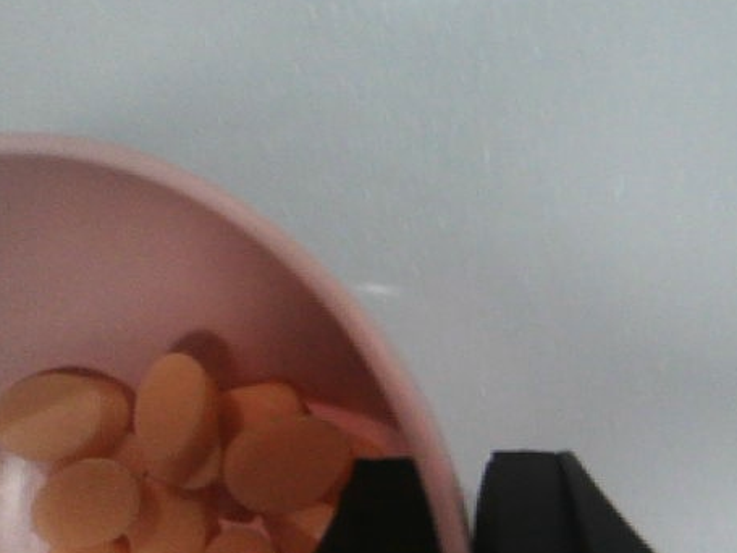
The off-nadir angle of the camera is 16 degrees.
